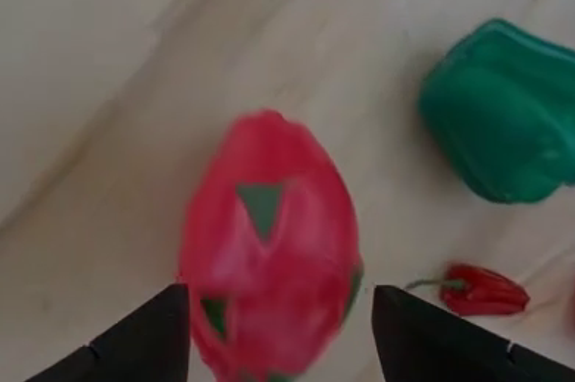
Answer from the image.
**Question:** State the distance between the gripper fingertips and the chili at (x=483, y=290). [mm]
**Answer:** ~100 mm

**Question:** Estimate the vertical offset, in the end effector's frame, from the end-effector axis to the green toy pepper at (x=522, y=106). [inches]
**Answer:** Up by 1.7 in

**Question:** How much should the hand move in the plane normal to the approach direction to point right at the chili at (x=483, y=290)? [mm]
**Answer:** Right by 78 mm; down by 25 mm

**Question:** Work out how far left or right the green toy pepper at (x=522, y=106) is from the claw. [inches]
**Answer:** Right by 2.8 in

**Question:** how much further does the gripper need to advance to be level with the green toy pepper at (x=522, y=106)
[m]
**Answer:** ~0.042 m

